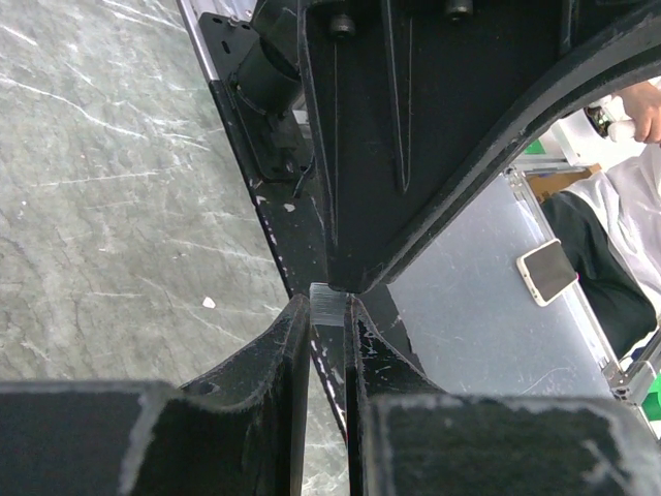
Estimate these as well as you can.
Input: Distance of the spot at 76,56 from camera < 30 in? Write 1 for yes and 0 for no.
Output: 1
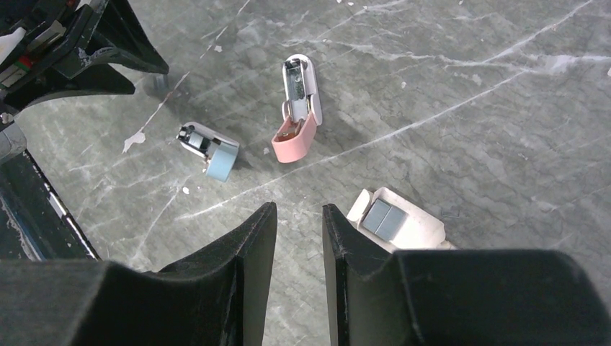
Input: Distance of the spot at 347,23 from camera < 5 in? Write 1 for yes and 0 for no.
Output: 0
